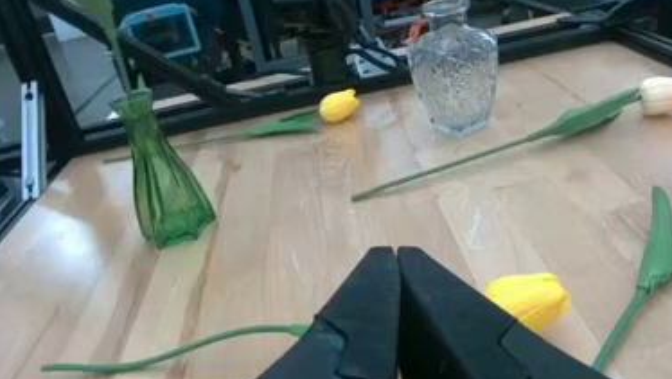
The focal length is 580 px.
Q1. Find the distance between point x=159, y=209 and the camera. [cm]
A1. Approximately 49.4 centimetres.

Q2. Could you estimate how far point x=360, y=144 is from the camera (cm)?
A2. Approximately 61.2 centimetres.

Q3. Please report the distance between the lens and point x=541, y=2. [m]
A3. Approximately 2.364 metres.

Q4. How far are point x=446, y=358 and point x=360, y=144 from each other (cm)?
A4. Approximately 54.5 centimetres.

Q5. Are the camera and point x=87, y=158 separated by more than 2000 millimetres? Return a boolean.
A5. False

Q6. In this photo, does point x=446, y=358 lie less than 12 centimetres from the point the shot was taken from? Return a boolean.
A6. True

